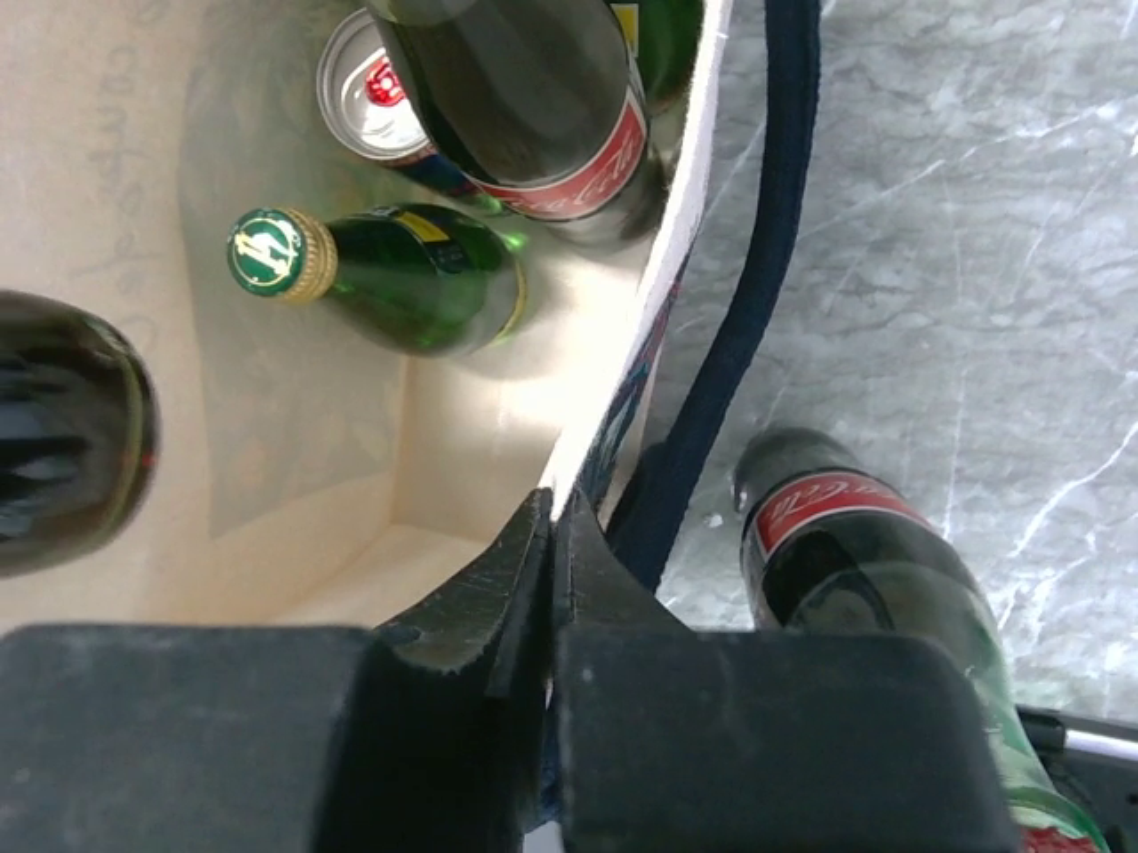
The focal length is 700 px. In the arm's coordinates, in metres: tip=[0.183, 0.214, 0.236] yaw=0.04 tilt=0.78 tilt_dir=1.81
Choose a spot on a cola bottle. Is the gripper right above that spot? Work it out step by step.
Cola bottle: at (523, 87)
Spot straight below the gripper: (660, 407)
Gap right in the picture ~ -0.012 m
Gap up in the picture ~ 0.093 m
Picture right, in the arm's axes = (cos(yaw), sin(yaw)) = (cos(0.04), sin(0.04)) = (0.999, 0.040)
Picture up, in the arm's axes = (-sin(yaw), cos(yaw)) = (-0.040, 0.999)
Move = gap right * picture right + gap up * picture up = -0.012 * (0.999, 0.040) + 0.093 * (-0.040, 0.999) = (-0.016, 0.092) m
Goal = tip + move = (0.183, 0.214) + (-0.016, 0.092) = (0.167, 0.306) m
Distance to move = sqrt((-0.016)**2 + 0.092**2) = 0.093 m
Lined up (within 0.02 m)? 0.093 >= 0.02, so no
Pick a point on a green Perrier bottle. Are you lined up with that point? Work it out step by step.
Green Perrier bottle: at (420, 276)
Spot straight below the gripper: (660, 407)
Gap right in the picture ~ -0.077 m
Gap up in the picture ~ 0.059 m
Picture right, in the arm's axes = (cos(yaw), sin(yaw)) = (cos(0.04), sin(0.04)) = (0.999, 0.040)
Picture up, in the arm's axes = (-sin(yaw), cos(yaw)) = (-0.040, 0.999)
Move = gap right * picture right + gap up * picture up = -0.077 * (0.999, 0.040) + 0.059 * (-0.040, 0.999) = (-0.079, 0.056) m
Goal = tip + move = (0.183, 0.214) + (-0.079, 0.056) = (0.104, 0.270) m
Distance to move = sqrt((-0.079)**2 + 0.056**2) = 0.097 m
Lined up (within 0.02 m)? 0.097 >= 0.02, so no
